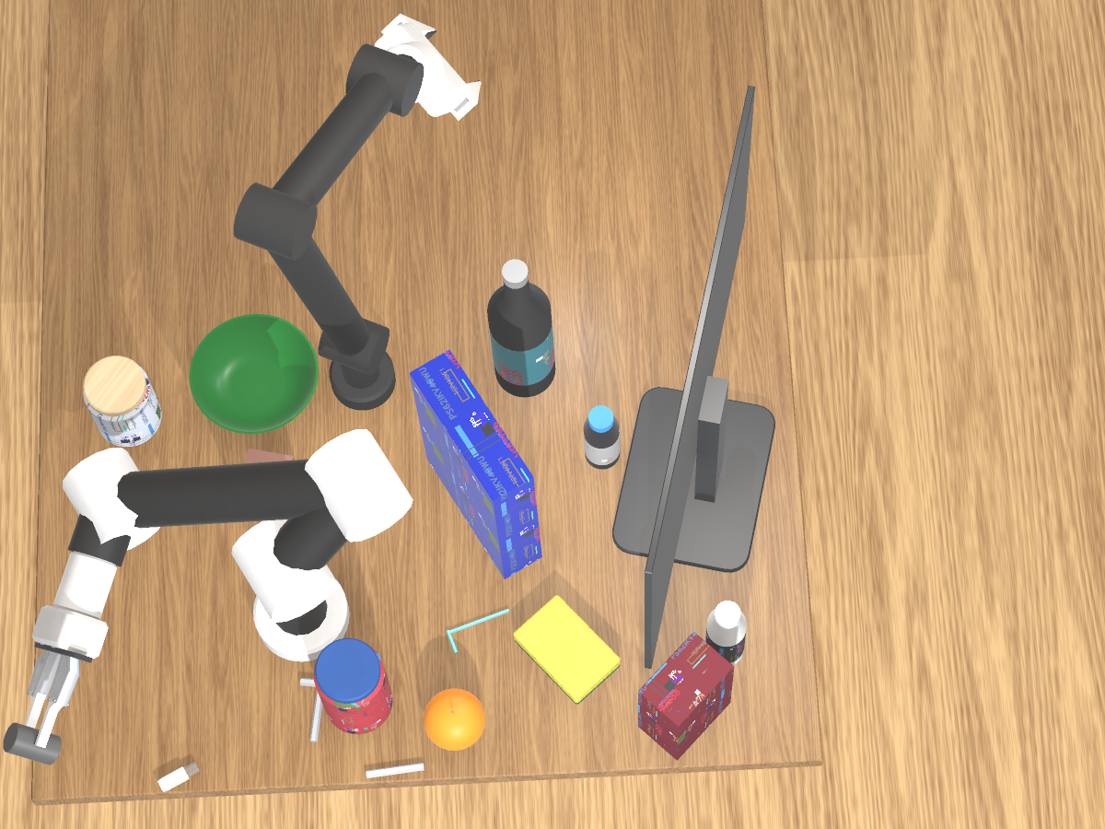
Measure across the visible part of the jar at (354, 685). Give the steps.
True size ≈ 7.9 cm
Endpoints: (320, 697), (385, 675)
Apparent size = sqrt((385 - 320)^2 + (697 - 675)^2) = 69 px
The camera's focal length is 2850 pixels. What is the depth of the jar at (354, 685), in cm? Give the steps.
Distance = focal length * true size / apparent size = 2850 * 7.9 / 69 = 326.3 cm
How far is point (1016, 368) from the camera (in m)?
4.505
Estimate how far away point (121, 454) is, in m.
3.337
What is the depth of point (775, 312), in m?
3.579
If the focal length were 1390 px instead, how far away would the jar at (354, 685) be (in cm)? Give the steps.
Distance = focal length * true size / apparent size = 1390 * 7.9 / 69 = 159.1 cm
